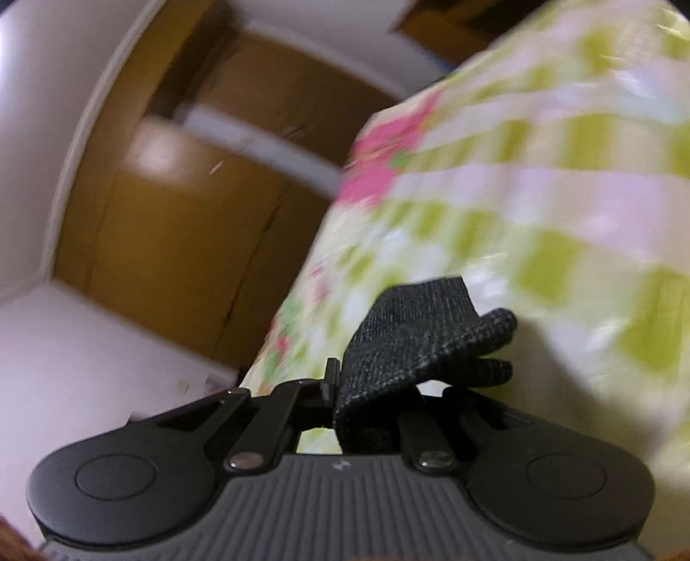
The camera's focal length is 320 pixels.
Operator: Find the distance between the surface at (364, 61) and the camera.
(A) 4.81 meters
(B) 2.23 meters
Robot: (B)
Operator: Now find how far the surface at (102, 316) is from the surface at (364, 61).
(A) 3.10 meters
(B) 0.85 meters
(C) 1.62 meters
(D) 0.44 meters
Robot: (A)
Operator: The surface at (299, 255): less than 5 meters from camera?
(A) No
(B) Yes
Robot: (B)
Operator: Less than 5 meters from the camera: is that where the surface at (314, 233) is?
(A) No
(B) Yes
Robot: (B)
